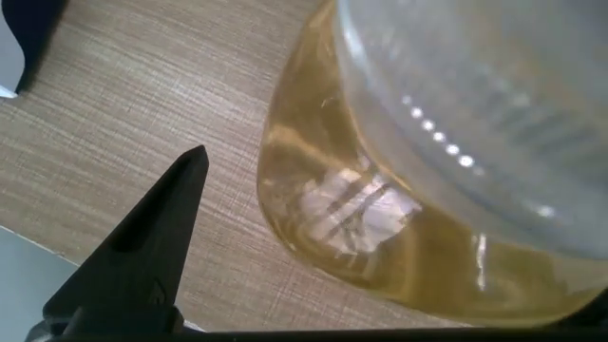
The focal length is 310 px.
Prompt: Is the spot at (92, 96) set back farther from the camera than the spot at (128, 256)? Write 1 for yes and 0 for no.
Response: 1

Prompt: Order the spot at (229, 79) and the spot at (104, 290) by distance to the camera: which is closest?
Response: the spot at (104, 290)

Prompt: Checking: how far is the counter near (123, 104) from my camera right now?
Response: roughly 203 mm

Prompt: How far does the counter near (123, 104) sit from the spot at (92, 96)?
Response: roughly 23 mm

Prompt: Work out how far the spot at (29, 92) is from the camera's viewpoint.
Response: roughly 206 mm

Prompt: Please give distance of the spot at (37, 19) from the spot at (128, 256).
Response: roughly 212 mm

